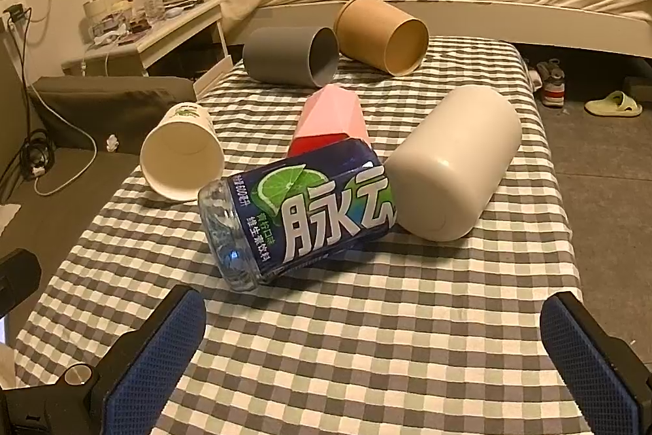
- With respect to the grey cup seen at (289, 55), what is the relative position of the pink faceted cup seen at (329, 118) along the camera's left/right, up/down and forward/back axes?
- right 6.2 centimetres, down 9.1 centimetres and back 13.9 centimetres
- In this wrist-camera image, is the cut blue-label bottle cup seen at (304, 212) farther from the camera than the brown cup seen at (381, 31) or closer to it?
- closer
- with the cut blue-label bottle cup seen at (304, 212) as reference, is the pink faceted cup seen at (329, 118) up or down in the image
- up
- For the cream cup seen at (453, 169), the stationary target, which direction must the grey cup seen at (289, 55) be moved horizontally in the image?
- right
